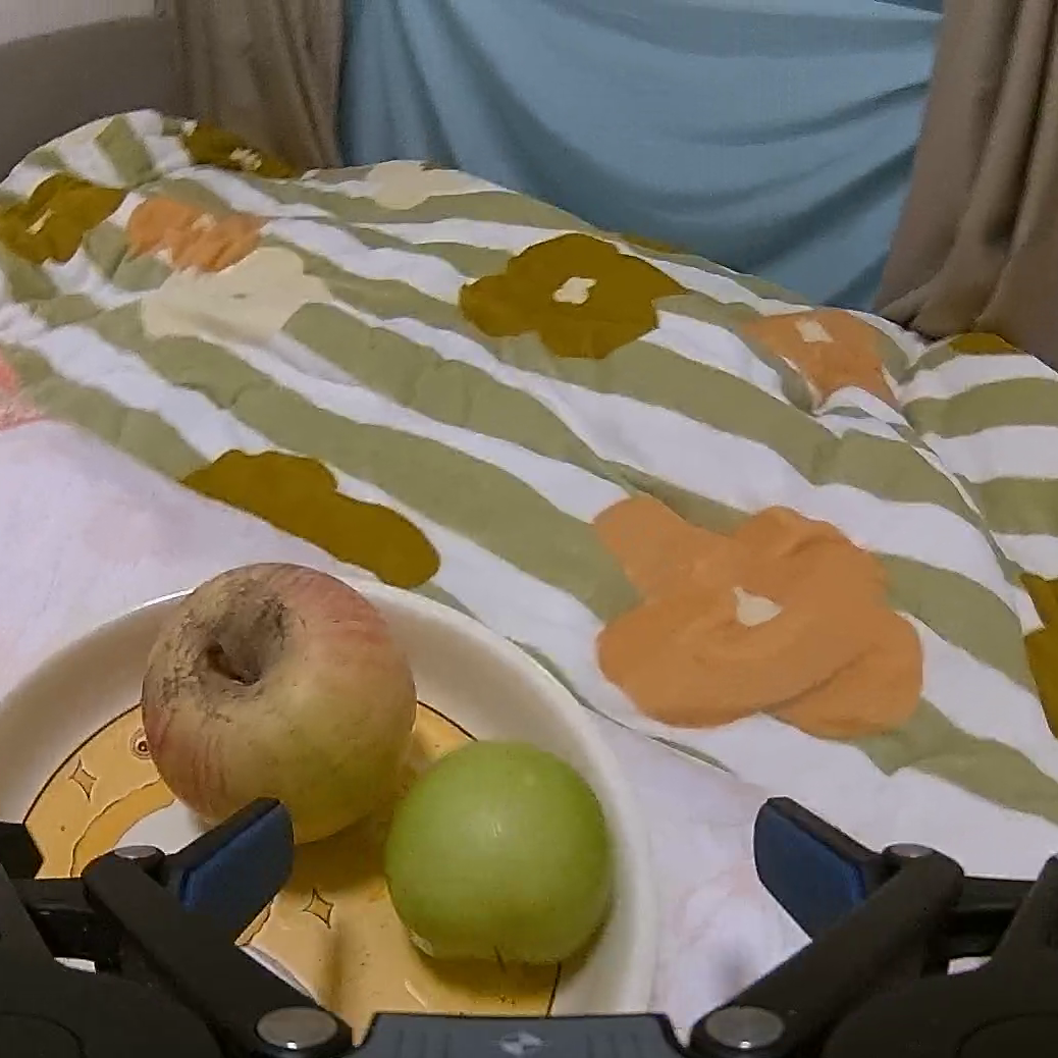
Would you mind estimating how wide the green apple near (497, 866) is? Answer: 5.3 cm
